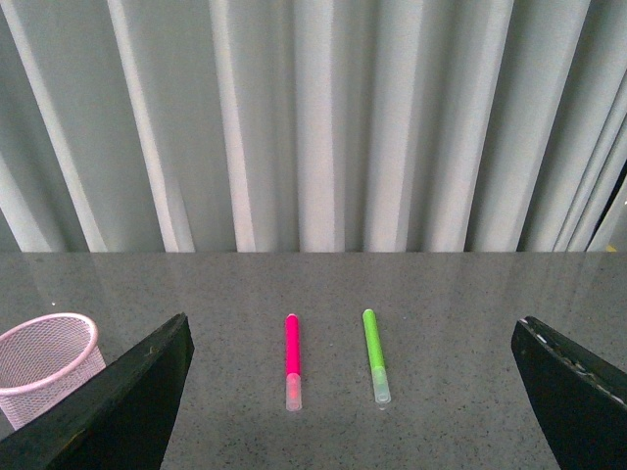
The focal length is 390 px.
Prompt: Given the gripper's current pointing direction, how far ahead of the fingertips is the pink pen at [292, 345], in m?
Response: 0.254 metres

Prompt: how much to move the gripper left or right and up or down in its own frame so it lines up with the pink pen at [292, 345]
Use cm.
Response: left by 3.4 centimetres, down by 26.3 centimetres

